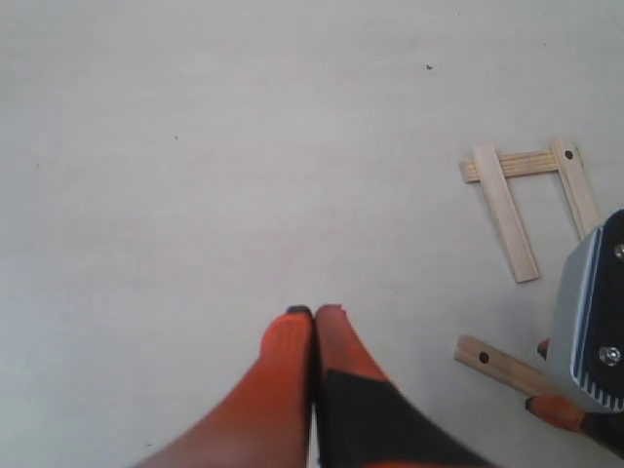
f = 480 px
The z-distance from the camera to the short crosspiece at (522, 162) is 400 millimeters.
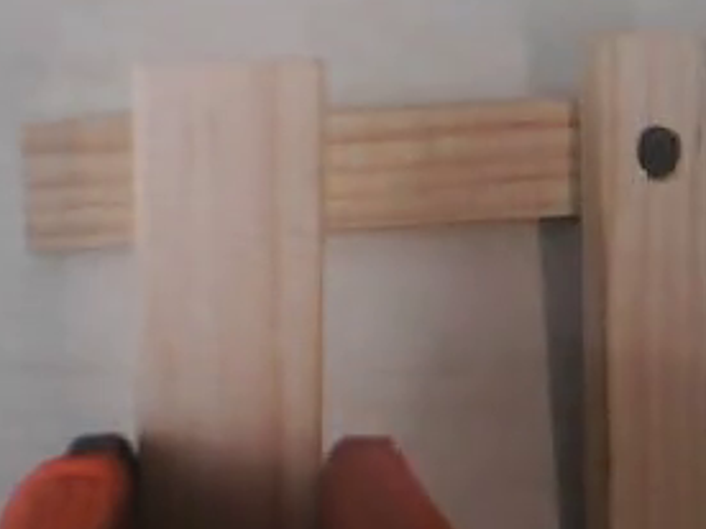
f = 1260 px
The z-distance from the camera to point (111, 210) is 167 millimeters.
